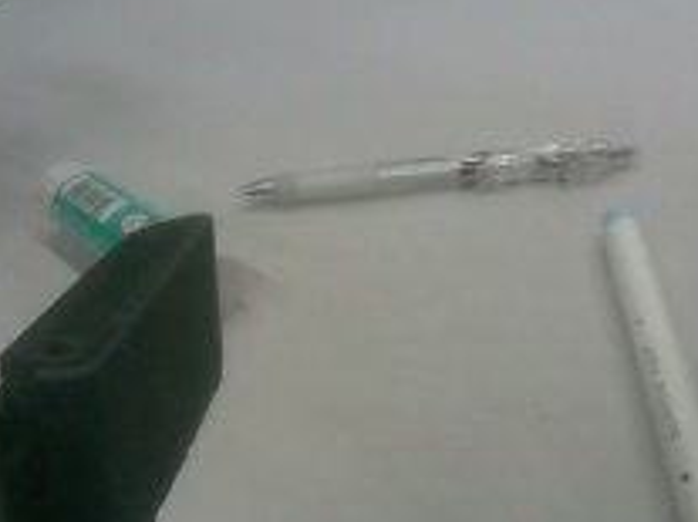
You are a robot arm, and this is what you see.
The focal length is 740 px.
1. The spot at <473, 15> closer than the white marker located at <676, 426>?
Nope.
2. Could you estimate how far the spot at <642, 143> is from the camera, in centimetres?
27.4 cm.
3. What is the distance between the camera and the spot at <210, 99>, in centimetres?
35.6 cm.
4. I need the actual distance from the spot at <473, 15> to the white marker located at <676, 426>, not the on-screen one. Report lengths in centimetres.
27.7 cm.
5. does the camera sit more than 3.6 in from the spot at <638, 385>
Yep.
